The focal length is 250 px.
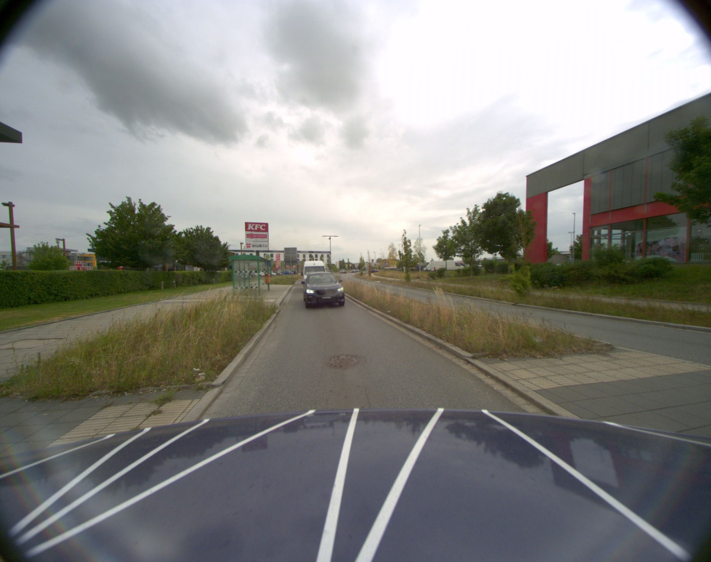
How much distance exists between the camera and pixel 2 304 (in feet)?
29.6

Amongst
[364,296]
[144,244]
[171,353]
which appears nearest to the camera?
[171,353]

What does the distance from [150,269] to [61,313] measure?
10250 mm

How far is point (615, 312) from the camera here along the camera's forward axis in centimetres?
881

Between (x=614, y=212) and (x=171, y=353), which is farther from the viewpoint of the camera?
(x=614, y=212)

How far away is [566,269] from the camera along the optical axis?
16.7 m

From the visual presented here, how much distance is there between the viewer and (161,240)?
1744 cm

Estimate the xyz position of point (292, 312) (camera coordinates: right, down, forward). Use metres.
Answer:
(-2.93, 1.30, 11.39)

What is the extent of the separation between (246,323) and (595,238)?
2973cm

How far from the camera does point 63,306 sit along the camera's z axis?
10.7 metres

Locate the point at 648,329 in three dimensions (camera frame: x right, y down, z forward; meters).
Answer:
(8.34, 1.32, 7.15)

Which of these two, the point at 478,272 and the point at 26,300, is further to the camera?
the point at 478,272

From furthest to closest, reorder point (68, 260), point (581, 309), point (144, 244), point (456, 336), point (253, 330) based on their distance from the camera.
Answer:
point (68, 260), point (144, 244), point (581, 309), point (253, 330), point (456, 336)

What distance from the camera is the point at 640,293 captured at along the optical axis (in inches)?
517

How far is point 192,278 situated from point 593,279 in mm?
32916

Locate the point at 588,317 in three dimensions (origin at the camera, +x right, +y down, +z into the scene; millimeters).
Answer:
(8286, 1215, 8929)

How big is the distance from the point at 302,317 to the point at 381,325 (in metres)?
3.62

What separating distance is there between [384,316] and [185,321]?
5841mm

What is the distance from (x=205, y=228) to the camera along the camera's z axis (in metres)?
27.6

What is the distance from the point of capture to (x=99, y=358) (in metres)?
4.15

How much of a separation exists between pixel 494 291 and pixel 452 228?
13.5 m

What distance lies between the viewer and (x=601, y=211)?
70.8 ft

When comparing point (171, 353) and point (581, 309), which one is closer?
point (171, 353)
